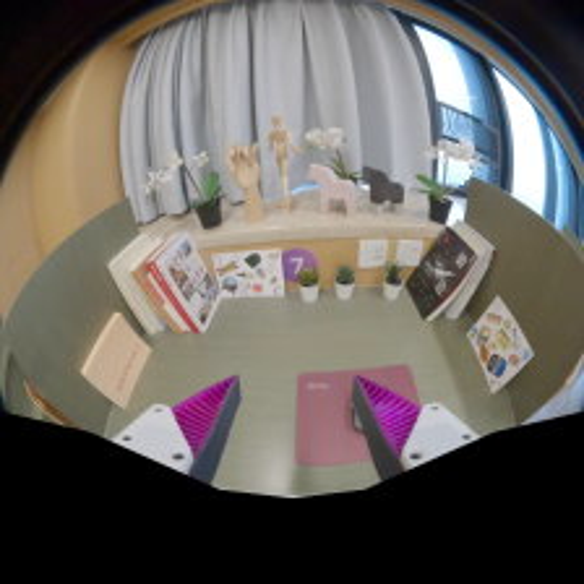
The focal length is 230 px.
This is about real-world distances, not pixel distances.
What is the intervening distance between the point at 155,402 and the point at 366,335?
22.19 inches

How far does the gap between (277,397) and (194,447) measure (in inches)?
16.02

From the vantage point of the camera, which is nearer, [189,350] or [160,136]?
[189,350]

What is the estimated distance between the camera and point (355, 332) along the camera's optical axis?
1.872 feet

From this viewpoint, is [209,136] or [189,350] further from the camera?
[209,136]

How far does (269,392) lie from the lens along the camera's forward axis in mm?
458

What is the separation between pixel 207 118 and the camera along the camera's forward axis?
2.463 feet

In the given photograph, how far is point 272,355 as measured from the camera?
536mm

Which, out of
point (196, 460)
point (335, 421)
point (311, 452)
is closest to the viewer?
point (196, 460)

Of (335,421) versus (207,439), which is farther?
(335,421)

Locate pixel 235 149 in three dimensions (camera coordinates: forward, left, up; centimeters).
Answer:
(52.9, 15.6, 39.0)

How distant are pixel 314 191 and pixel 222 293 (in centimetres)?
56.9

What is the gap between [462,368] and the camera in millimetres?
422

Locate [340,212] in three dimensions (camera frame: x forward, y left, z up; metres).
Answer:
(0.674, -0.149, 0.246)

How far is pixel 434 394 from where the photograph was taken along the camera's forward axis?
0.392 meters

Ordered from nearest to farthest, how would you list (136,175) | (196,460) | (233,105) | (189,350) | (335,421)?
1. (196,460)
2. (335,421)
3. (189,350)
4. (233,105)
5. (136,175)

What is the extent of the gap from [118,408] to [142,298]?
32.6 centimetres

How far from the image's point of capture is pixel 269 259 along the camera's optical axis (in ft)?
2.163

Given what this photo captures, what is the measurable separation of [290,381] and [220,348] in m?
0.213

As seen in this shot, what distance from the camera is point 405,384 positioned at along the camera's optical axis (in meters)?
0.428

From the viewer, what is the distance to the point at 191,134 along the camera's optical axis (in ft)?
2.268

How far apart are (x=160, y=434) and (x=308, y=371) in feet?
1.471

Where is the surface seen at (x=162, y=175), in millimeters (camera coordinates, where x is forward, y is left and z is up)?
(536, 388, 345)
